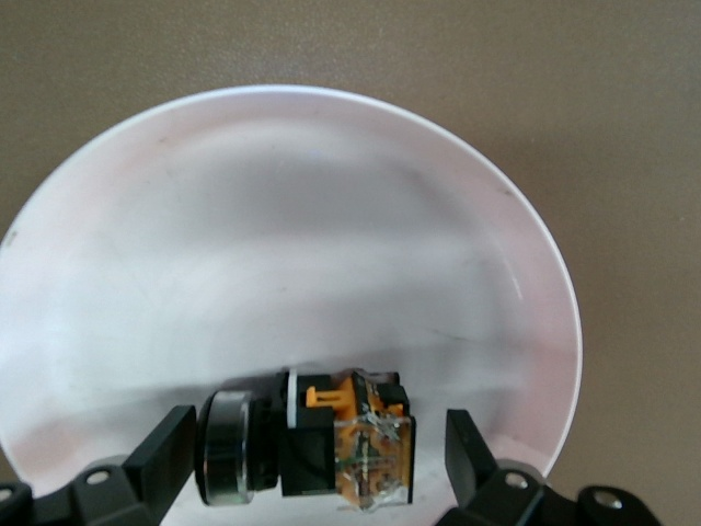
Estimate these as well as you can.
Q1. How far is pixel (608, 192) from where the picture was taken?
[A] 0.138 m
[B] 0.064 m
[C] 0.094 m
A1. A

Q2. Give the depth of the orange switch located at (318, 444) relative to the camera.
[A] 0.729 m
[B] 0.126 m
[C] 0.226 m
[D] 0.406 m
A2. B

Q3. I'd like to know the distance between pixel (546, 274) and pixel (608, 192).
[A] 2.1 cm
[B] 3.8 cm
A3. B

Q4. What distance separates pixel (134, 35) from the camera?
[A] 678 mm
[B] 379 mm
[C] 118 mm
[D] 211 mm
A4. C

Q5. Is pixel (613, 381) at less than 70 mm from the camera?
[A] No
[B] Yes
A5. A

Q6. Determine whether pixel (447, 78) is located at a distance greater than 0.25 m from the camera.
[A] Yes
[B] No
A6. B

